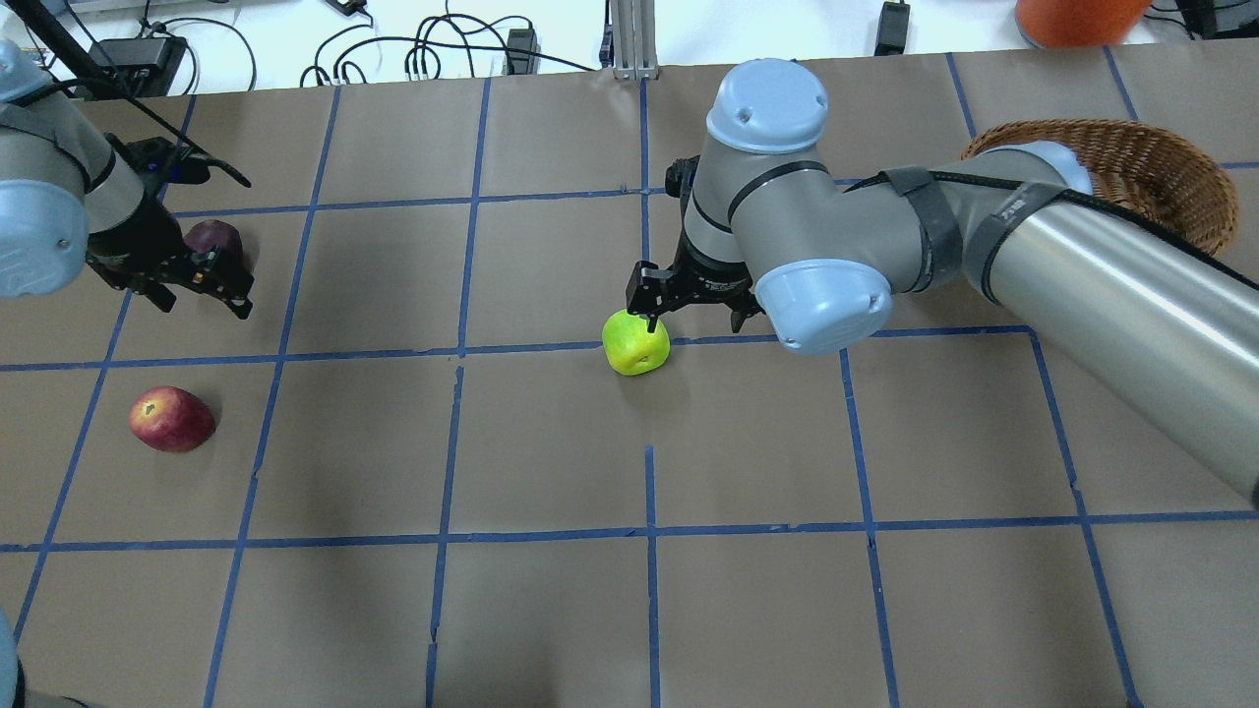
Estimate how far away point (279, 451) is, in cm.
85.4
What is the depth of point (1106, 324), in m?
0.344
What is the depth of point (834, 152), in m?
0.991
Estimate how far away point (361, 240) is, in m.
0.976
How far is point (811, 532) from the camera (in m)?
0.776
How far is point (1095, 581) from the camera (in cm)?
74.0
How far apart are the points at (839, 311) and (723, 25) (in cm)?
97.7
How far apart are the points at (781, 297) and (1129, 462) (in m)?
0.624
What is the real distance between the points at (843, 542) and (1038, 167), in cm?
46.8
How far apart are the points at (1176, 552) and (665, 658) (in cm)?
56.8
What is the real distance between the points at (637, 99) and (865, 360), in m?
0.520
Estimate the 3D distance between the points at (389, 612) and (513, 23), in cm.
101.7
